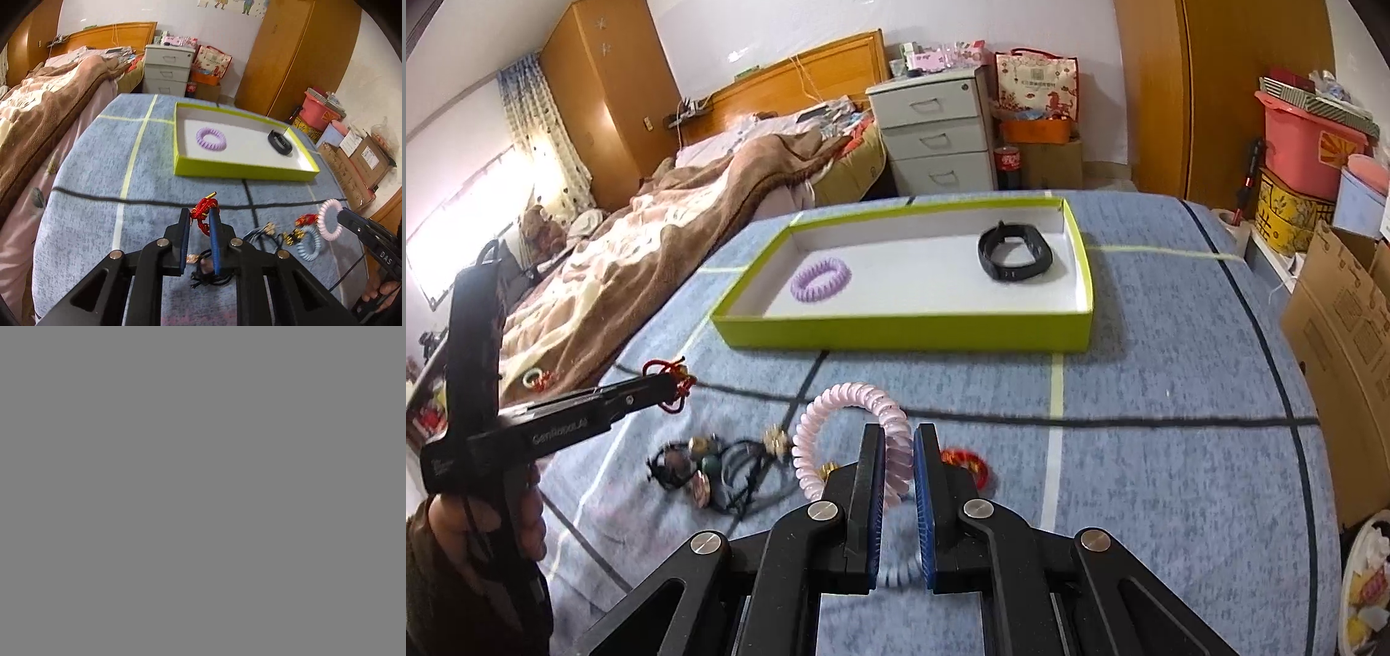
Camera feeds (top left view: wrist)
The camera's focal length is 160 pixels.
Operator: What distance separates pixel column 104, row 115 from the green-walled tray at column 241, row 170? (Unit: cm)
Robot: 25.9 cm
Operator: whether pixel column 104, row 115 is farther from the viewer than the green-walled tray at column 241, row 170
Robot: Yes
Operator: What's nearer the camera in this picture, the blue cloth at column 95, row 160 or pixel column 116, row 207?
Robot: Pixel column 116, row 207
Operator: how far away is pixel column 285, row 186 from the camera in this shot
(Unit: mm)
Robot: 226 mm
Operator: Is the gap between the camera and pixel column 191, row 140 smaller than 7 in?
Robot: No
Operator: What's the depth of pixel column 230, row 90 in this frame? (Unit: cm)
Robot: 161.2 cm
